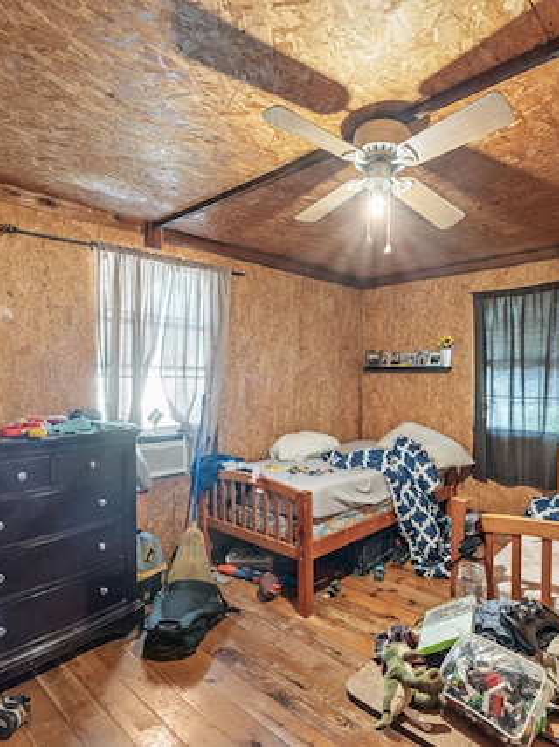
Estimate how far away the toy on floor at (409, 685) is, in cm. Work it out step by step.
Opposite edges: (387, 642), (387, 727)
Real size ≈ 24.4 cm
Size in pixels = 727 − 642 = 85 px
Focal length ≈ 460 px
Distance from the camera = focal length × real size ÷ size in pixels = 460 × 24.4 ÷ 85 = 132.0 cm
